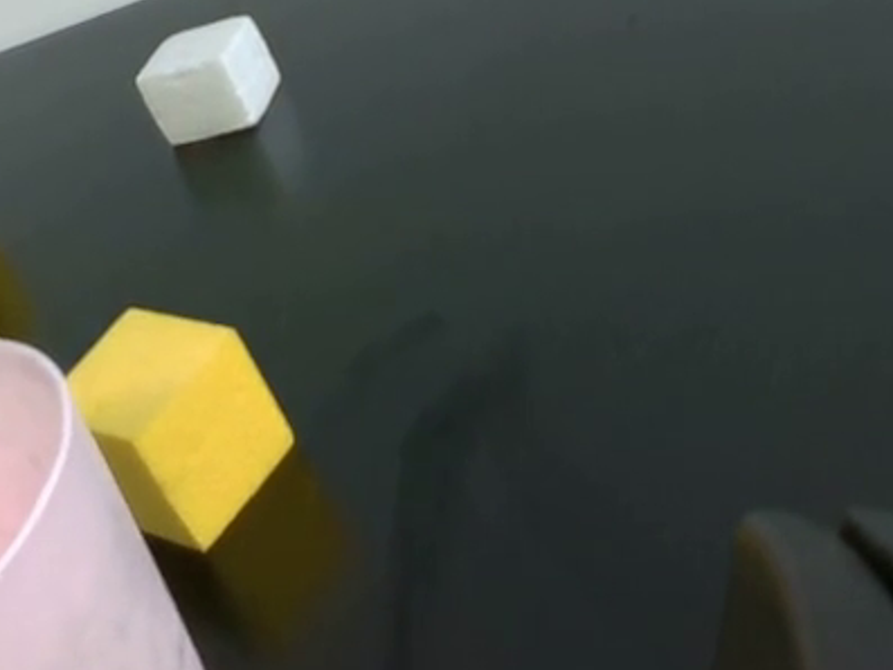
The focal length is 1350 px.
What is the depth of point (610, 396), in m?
0.262
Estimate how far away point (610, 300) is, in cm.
28.4
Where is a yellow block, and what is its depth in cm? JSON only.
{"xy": [169, 390], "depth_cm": 26.9}
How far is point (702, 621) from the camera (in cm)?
21.5
